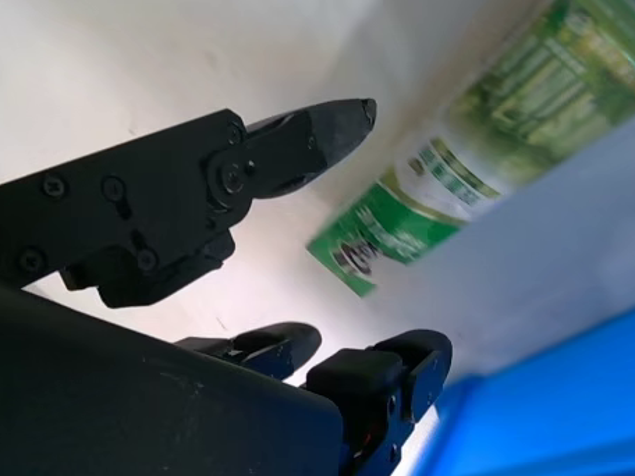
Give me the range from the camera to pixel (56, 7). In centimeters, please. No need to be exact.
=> ~27 centimeters
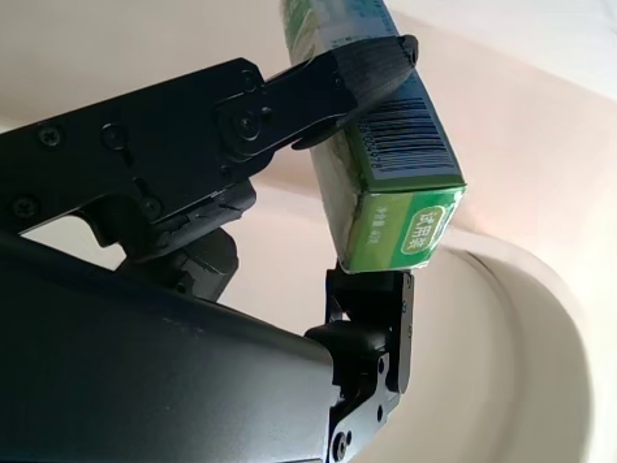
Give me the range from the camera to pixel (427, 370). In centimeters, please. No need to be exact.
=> ~118 centimeters
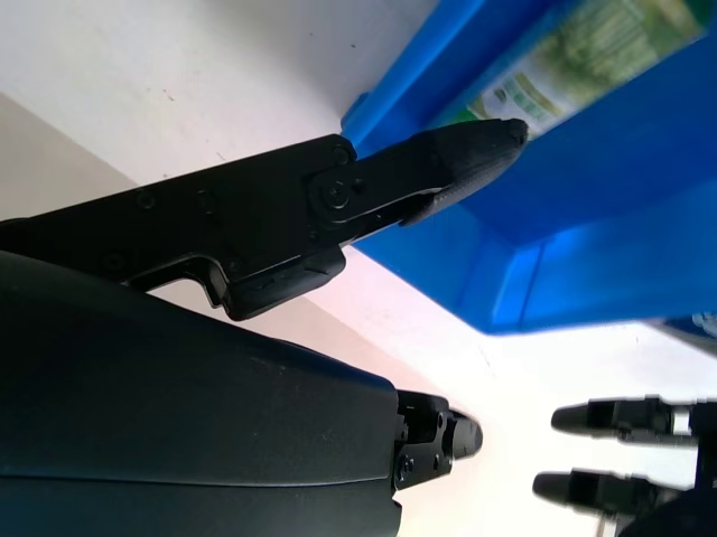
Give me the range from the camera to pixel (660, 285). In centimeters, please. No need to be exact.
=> ~22 centimeters
